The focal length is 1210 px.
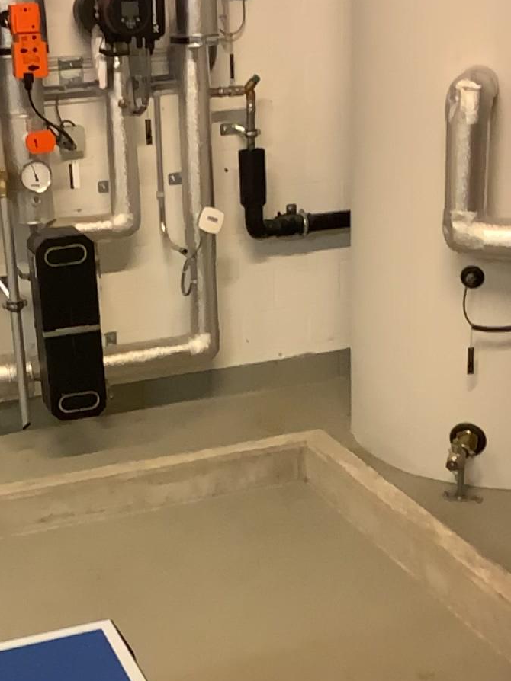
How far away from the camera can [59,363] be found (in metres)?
3.77

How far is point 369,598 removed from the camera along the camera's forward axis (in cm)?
306

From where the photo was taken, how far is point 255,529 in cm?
342

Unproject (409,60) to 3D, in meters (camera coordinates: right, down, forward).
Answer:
(0.42, -0.78, 3.44)

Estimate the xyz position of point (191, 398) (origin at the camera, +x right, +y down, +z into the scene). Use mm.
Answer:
(-225, 204, 4277)

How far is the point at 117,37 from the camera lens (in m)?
3.82

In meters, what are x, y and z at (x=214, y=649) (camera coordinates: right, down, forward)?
(-0.10, 0.73, 2.83)

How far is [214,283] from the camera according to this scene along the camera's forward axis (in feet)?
14.3

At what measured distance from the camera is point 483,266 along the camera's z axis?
3.49 meters

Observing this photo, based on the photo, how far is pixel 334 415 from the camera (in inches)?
166

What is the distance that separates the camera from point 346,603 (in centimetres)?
303

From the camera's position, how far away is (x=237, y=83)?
13.6ft
